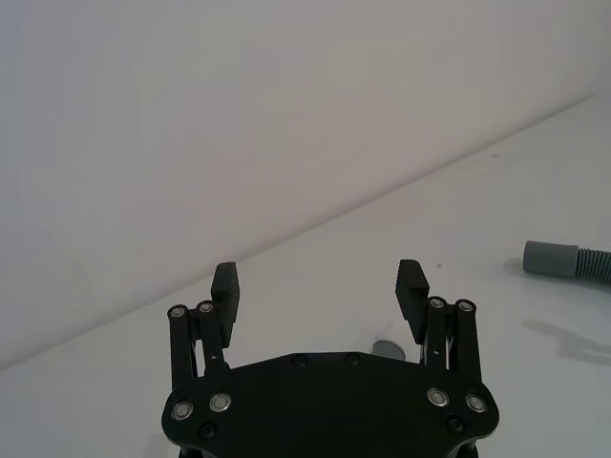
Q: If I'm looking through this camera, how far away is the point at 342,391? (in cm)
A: Maybe 9.5 cm.
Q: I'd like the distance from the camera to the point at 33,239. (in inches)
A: Around 11.6 in.
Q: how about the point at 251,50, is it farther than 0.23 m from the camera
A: yep
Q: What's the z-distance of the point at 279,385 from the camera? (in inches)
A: About 3.8 in.
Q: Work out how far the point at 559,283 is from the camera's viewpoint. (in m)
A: Looks like 0.314 m.
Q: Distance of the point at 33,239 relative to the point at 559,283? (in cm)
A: Straight line: 43.2 cm.
